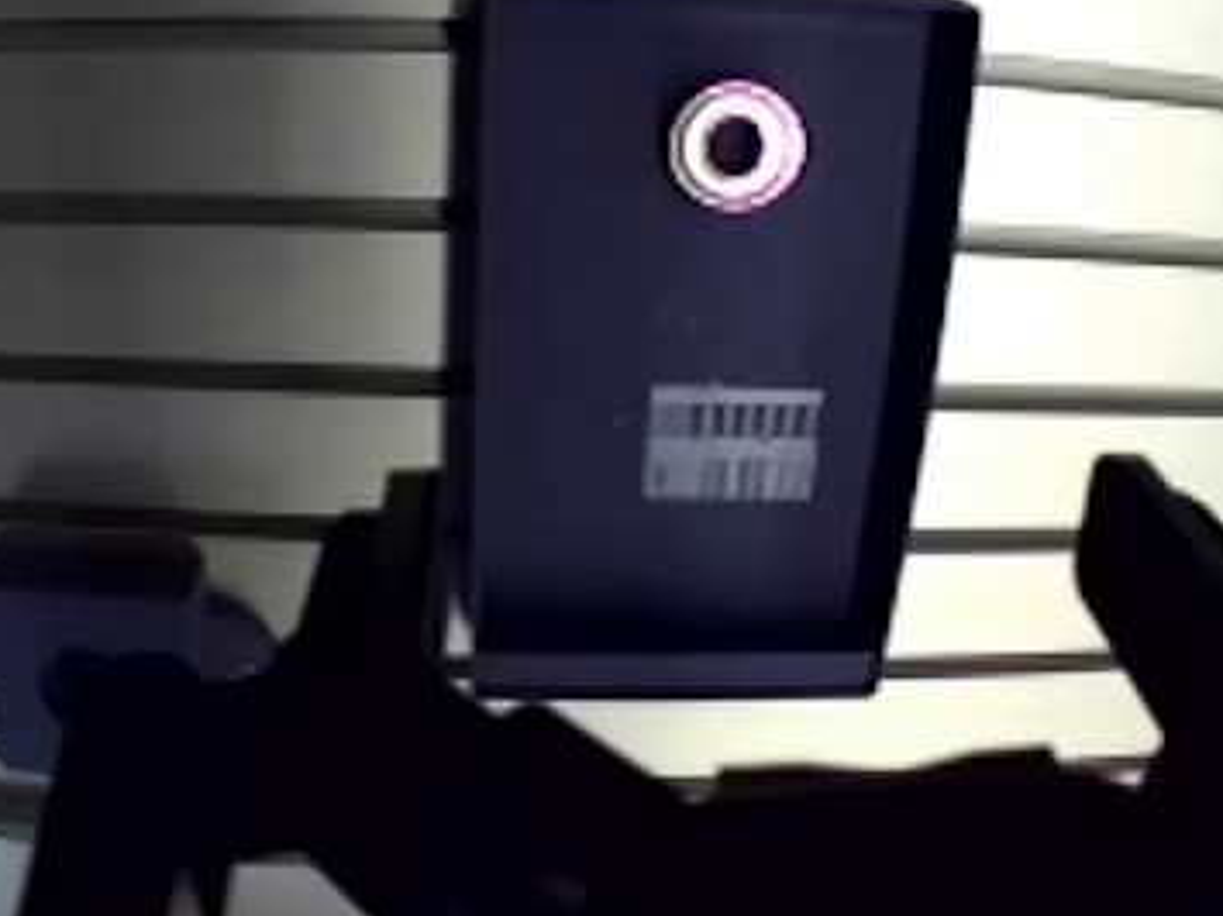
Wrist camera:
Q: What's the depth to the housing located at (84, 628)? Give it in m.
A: About 0.382 m from the camera.
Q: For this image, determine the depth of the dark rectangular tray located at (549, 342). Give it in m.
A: It's 0.369 m away.
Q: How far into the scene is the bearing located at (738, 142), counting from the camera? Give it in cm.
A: 34.5 cm.
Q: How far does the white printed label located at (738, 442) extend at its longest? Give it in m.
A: That's around 0.051 m.
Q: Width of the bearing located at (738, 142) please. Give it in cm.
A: Looks like 3.5 cm.
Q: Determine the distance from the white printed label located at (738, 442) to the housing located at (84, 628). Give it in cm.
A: approx 20.5 cm
